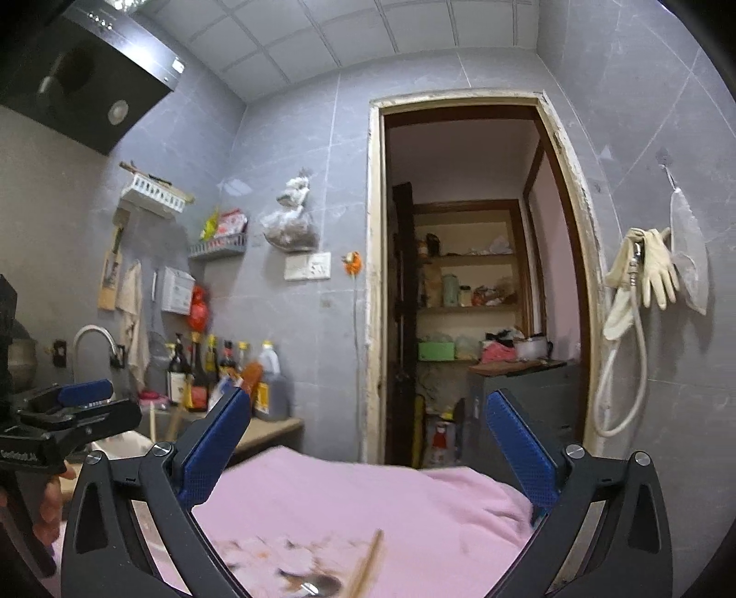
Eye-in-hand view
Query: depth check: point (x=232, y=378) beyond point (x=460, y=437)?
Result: No.
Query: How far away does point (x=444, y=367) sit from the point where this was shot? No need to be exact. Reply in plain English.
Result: I'd estimate 201 cm.
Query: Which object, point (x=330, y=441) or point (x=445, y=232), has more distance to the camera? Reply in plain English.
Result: Point (x=445, y=232) lies farther out.
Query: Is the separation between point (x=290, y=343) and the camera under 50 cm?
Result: No.
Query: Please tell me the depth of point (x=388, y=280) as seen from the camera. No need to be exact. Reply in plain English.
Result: That's 90 cm.
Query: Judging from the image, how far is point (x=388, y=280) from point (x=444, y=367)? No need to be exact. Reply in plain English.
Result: Straight line: 133 cm.
